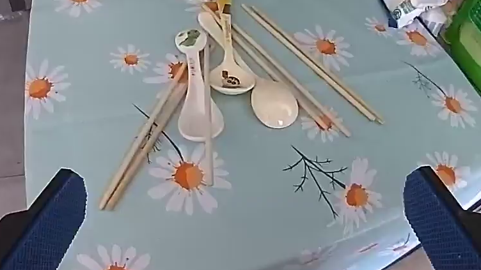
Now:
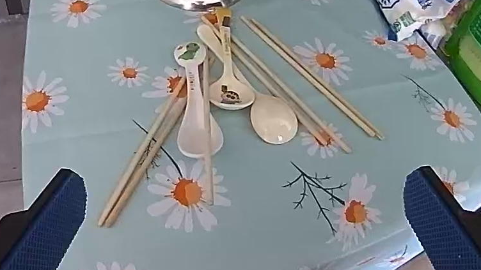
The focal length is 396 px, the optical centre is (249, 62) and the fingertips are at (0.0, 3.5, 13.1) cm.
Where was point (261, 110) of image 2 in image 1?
[261, 94]
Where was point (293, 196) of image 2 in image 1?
[293, 180]
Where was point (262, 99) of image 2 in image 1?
[263, 84]
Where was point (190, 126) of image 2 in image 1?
[191, 110]
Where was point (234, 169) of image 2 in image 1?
[235, 153]
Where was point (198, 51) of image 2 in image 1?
[199, 37]
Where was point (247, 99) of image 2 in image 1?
[248, 84]
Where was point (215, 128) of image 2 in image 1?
[215, 112]
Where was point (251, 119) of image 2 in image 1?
[251, 103]
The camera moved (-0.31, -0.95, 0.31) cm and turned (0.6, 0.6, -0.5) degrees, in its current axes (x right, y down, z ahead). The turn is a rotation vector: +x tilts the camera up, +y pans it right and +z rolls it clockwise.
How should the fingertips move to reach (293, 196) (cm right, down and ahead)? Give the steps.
Match in image 1: (293, 180)
Lens distortion: too large to triangulate
Depth ≈ 30.3 cm
Right of the camera ≈ 3.5 cm
Down from the camera ≈ 10.8 cm
From the fingertips = (right, down, depth) - fingertips = (3.5, 10.8, 30.3) - (0.0, 3.5, 13.1) = (3.5, 7.3, 17.2) cm
Would closing now pinch that exact spot? no
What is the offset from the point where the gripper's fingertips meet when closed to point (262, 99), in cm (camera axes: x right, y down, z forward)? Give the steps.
Match in image 1: (263, 84)
Lens distortion: small
With the camera's turn undone = (263, 84) rotated by (-0.6, -0.6, 0.5) degrees = (259, 88)
Parallax in y = 88 - 99 = -11 px
Pixels from centre = 88 - 62 = 26 px
Depth = (focal length · move down - pixels from centre · move ahead) / parallax = (396 · (-0.95) - 26 · 0.31) / (-11) = (-376.2 - 8.06) / (-11) = -384.26 / (-11) = 34.9 cm
Right of the camera = (x - centre x) · depth / focal length = (262 - 249) · 34.9 / 396 = 1.1 cm
Down from the camera = (y - centre y) · depth / focal length = (99 - 62) · 34.9 / 396 = 3.3 cm
From the fingertips = (right, down, depth) - fingertips = (1.1, 3.3, 34.9) - (0.0, 3.5, 13.1) = (1.1, -0.2, 21.8) cm
Would closing now pinch that exact spot? no
